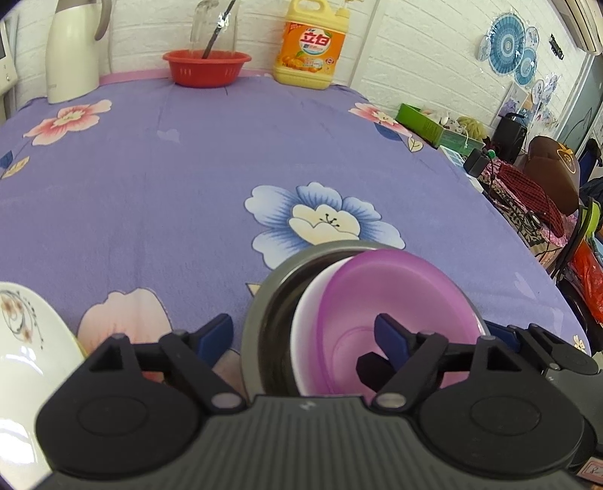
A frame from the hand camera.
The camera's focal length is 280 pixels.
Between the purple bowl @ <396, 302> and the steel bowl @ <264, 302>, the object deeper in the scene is the purple bowl.
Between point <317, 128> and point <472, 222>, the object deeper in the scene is point <317, 128>.
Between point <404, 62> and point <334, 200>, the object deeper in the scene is point <404, 62>.
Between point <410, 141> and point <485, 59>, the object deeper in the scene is point <485, 59>.
